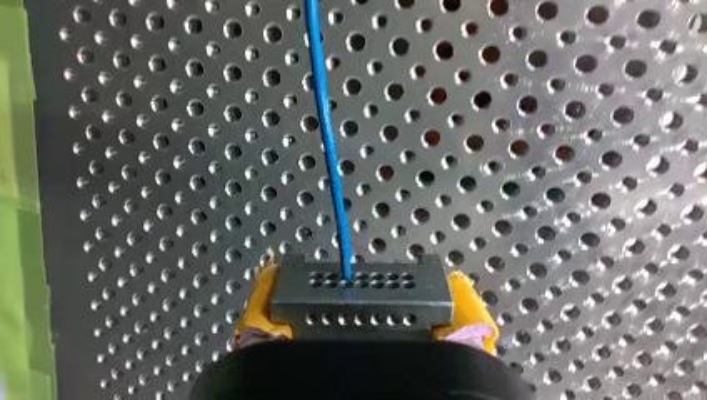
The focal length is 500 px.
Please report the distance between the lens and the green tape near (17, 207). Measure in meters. 0.299 meters or so.
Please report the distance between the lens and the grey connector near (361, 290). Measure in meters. 0.117 meters or so.
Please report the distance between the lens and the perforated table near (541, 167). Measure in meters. 0.236 meters or so.
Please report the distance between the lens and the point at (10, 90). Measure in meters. 0.274 meters or so.
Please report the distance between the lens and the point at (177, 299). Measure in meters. 0.300 meters or so.
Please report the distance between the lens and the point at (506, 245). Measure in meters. 0.250 meters or so.
